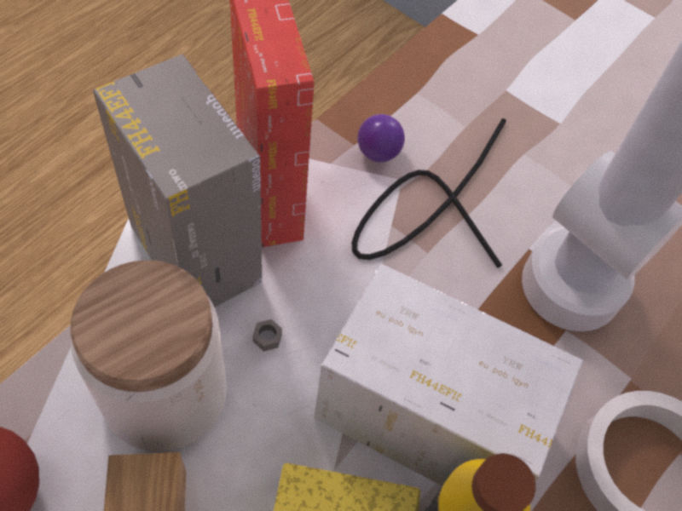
Q1. camera to the nut located at 263,327 distance pls
I need it in centimetres.
A1. 57.6

Q2. From where this photo was taken, how far away is the box located at 186,175 in centimetres?
A2. 45.7

Q3. How far is the ball located at 381,138 from me, looking through this camera in centimetres?
A3. 63.9

Q4. i need the depth for pixel 78,278
I need it in centimetres.
A4. 154.4

Q5. Which one's further back, pixel 439,495 or pixel 505,115?
A5. pixel 505,115

Q6. distance camera pixel 479,350
I need it in centimetres.
A6. 48.1

